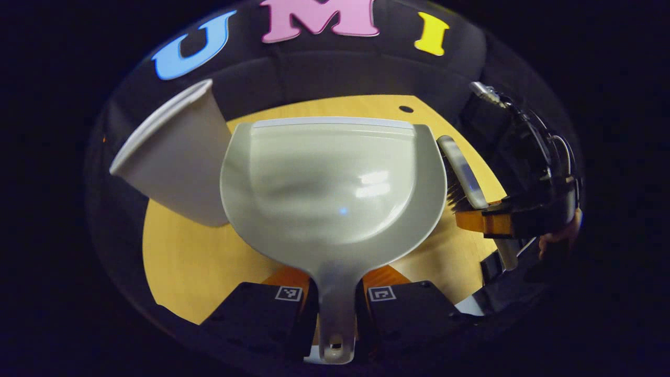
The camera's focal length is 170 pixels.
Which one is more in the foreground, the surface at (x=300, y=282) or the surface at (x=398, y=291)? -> the surface at (x=398, y=291)
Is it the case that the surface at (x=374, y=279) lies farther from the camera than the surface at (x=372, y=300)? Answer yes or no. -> yes
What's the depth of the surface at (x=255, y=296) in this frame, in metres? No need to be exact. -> 0.06 metres
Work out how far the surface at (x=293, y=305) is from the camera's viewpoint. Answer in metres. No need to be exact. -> 0.06 metres
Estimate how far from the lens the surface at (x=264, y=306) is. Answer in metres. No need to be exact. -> 0.06 metres
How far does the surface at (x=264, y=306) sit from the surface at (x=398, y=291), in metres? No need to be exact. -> 0.07 metres
